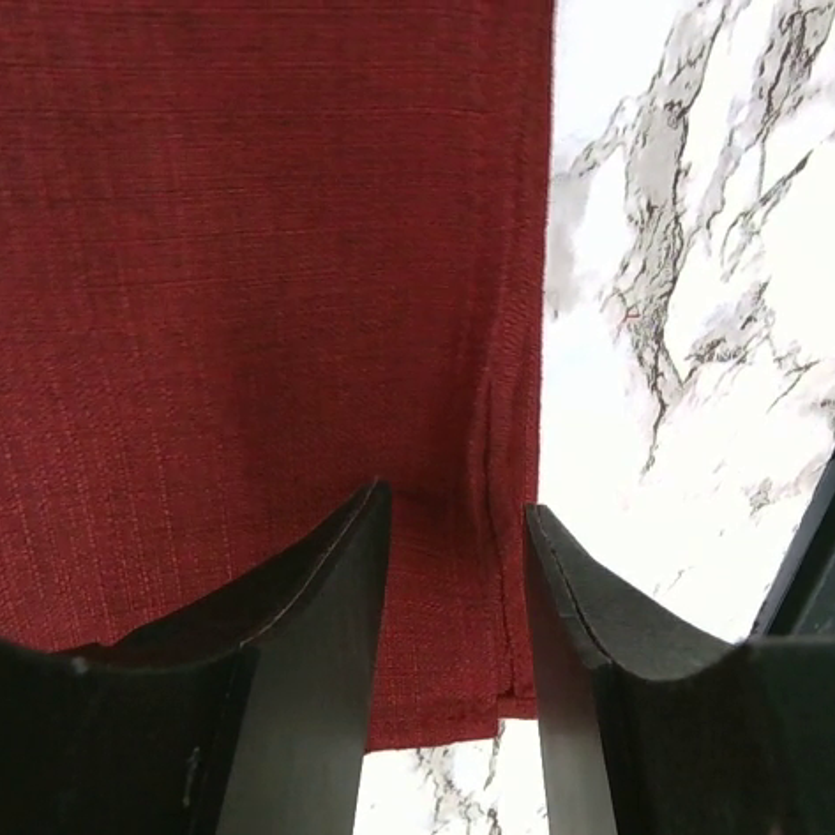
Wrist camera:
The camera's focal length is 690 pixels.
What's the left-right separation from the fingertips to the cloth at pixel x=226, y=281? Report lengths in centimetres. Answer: Left 4.1 centimetres.
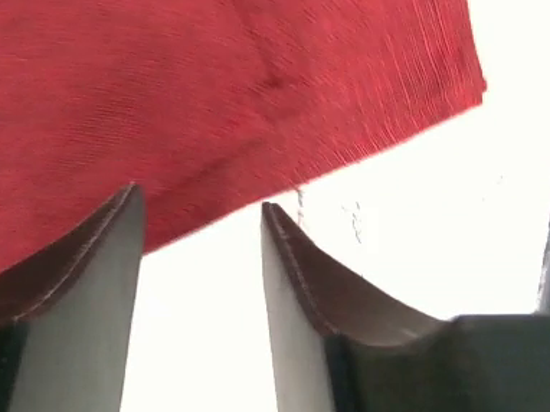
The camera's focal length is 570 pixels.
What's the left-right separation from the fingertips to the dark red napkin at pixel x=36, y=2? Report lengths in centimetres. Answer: Left 4.3 centimetres.
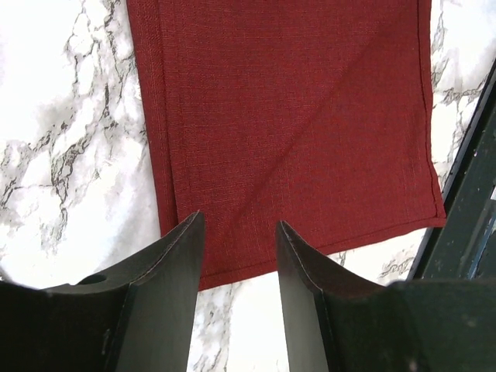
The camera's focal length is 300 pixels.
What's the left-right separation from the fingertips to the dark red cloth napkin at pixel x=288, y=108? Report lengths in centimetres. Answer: Right 3.6 centimetres.
